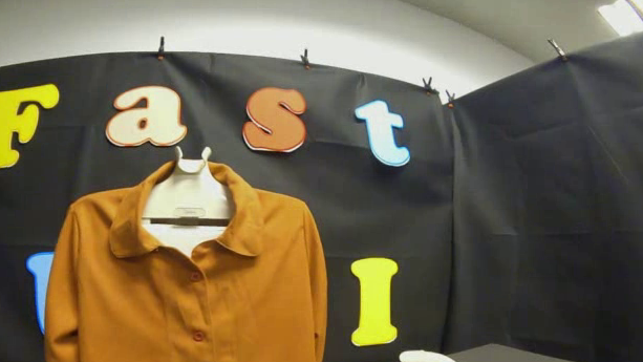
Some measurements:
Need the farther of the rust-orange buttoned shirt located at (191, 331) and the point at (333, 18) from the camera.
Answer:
point at (333, 18)
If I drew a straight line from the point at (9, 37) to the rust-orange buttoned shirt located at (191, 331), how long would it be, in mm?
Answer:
1470
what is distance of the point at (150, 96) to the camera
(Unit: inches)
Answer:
36.9
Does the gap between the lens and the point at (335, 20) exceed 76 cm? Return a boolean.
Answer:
true
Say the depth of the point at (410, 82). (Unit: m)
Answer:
1.450
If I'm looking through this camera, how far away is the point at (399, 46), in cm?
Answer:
154.5
